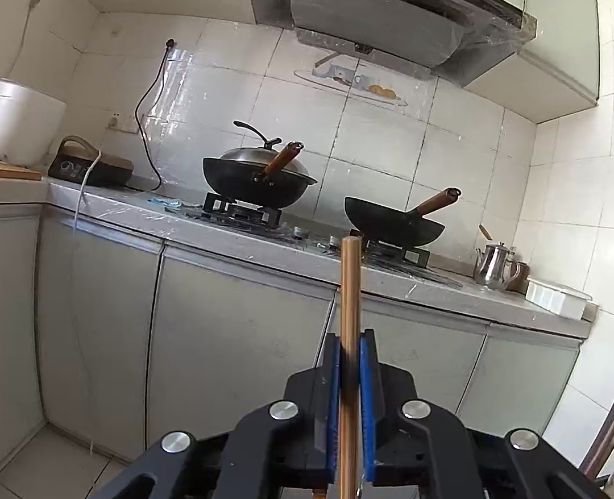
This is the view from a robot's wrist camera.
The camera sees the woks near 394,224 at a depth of 0.916 meters.
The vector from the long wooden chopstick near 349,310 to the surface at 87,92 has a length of 1.597 meters.
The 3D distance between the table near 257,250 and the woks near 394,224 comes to 0.396 meters.
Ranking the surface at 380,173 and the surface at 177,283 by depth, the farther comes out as the surface at 380,173.
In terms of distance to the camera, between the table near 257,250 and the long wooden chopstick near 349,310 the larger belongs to the table.
